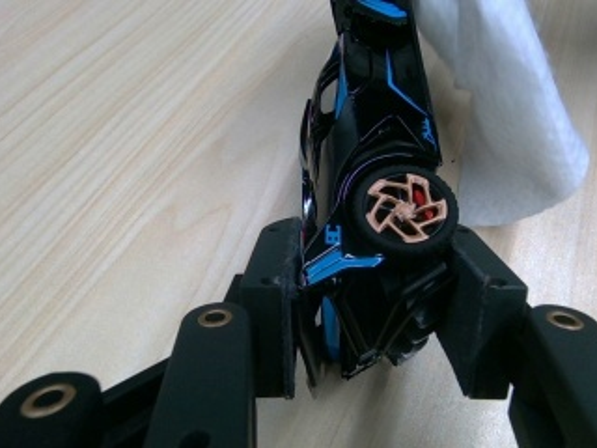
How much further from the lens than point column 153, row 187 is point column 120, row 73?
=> 0.044 meters
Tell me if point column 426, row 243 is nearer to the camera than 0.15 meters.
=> Yes
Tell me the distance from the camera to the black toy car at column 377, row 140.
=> 0.081 meters
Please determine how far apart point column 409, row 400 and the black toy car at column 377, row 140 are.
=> 0.084 meters
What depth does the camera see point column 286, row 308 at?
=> 0.074 meters
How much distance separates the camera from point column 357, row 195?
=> 0.073 meters
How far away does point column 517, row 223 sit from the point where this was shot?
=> 0.149 meters
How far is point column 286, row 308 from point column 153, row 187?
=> 0.123 meters
